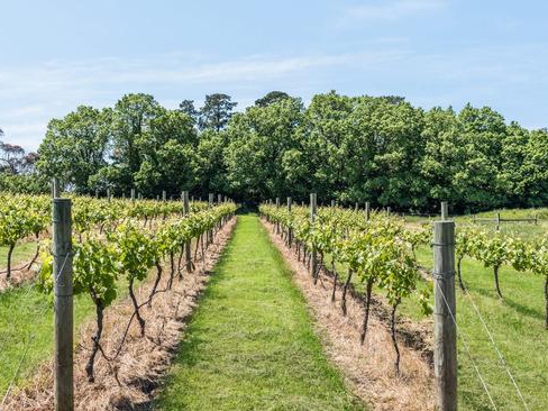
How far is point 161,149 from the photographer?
5639 cm

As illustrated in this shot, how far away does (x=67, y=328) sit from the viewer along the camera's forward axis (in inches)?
191

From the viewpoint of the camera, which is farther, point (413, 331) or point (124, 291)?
point (124, 291)

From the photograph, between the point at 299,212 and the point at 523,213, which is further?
the point at 523,213

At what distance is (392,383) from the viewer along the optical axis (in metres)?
7.24

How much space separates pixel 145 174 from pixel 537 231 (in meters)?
38.2

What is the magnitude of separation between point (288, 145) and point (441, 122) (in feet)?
54.0

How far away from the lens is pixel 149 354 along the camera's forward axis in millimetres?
7907

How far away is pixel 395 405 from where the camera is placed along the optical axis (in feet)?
21.4

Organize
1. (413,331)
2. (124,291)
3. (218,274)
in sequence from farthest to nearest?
(218,274)
(124,291)
(413,331)

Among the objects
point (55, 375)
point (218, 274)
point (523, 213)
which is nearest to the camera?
point (55, 375)

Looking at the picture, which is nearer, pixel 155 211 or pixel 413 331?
pixel 413 331

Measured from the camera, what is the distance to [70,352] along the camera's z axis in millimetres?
4928

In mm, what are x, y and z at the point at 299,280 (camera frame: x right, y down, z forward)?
(720, 2140, 14993)

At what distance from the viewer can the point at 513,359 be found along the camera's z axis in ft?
29.9

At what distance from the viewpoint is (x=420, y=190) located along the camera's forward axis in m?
51.1

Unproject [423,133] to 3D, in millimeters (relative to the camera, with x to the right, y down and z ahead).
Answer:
(14949, -7235, 52532)

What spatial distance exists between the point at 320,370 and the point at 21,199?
18.9 m

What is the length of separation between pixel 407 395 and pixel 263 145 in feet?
171

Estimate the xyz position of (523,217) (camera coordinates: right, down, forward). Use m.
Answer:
(21.26, 1.00, 45.04)

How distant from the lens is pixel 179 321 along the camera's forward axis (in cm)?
1010

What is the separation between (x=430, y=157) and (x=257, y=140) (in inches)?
725

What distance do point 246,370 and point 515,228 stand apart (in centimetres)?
3087
